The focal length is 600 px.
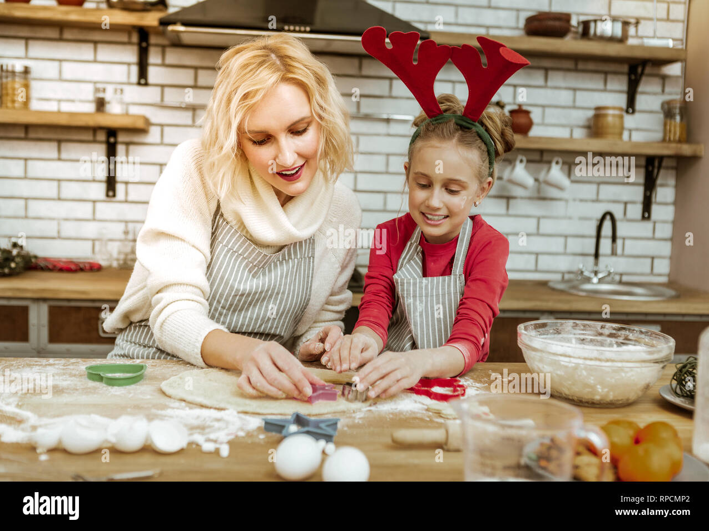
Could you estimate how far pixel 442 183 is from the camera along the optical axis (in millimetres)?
1549

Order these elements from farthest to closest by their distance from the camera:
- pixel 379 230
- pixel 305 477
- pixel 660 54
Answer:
pixel 660 54 > pixel 379 230 > pixel 305 477

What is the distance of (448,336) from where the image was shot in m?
1.64

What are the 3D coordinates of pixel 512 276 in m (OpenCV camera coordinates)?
(0.88, 0.06, 3.33)

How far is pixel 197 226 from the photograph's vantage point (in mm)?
1594

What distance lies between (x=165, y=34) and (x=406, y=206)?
1430 mm

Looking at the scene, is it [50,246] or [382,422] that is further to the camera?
[50,246]

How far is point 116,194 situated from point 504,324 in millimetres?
2044

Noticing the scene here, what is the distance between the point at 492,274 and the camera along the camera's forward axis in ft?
5.16

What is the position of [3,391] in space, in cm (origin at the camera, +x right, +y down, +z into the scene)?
(-66, 24, 114)

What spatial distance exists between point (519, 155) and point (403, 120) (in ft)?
2.12

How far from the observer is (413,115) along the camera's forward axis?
3.17m

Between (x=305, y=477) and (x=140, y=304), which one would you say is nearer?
(x=305, y=477)

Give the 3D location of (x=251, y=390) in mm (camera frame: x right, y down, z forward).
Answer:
(-196, 239, 1146)

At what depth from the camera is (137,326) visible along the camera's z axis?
5.76 feet

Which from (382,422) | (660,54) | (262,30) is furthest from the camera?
(660,54)

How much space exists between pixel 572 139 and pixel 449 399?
2.20 meters

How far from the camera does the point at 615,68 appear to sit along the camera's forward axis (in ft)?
10.8

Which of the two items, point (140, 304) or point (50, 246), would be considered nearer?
point (140, 304)

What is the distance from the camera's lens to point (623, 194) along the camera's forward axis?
3.37 meters

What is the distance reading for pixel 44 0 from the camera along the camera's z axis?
9.80 feet

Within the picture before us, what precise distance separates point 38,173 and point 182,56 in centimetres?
95

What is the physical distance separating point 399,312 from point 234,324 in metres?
0.48
